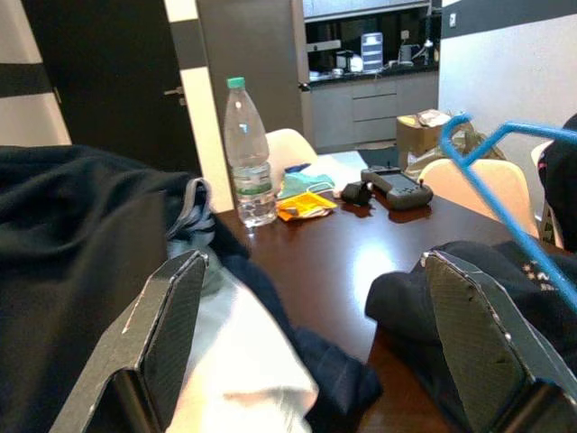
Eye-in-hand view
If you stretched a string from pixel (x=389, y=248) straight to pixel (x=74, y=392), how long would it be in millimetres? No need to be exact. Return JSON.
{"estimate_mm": 565}
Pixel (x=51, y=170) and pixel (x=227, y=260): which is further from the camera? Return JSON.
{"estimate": "pixel (x=227, y=260)"}
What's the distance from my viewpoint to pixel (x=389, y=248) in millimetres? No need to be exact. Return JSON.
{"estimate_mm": 591}
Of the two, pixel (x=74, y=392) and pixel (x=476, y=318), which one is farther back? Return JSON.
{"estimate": "pixel (x=476, y=318)"}
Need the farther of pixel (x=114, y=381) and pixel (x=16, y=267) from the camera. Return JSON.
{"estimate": "pixel (x=16, y=267)"}
